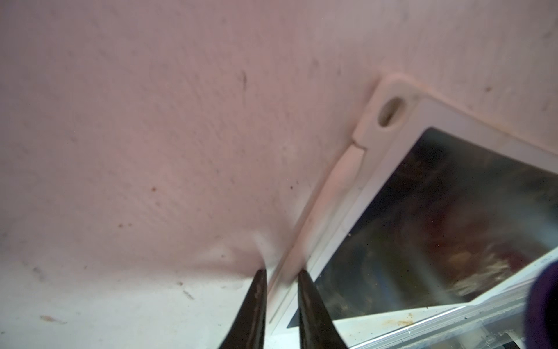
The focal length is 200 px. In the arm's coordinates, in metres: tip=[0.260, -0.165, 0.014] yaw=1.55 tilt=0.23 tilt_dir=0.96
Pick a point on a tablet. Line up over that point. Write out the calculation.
Tablet: at (438, 212)
Spot straight below the gripper: (278, 278)
Offset right in the picture ≈ 0.075 m
Offset up in the picture ≈ 0.031 m
Picture right, in the arm's axes = (cos(yaw), sin(yaw)) = (cos(1.55), sin(1.55)) = (0.021, 1.000)
Picture up, in the arm's axes = (-sin(yaw), cos(yaw)) = (-1.000, 0.021)
Move = offset right × picture right + offset up × picture up = 0.075 × (0.021, 1.000) + 0.031 × (-1.000, 0.021) = (-0.029, 0.076) m
Target = tip + move = (0.260, -0.165) + (-0.029, 0.076) = (0.231, -0.089) m
Length of the move = √((-0.029)² + 0.076²) = 0.081 m
Lined up before the move (within 0.02 m)? 0.081 ≥ 0.02, so no
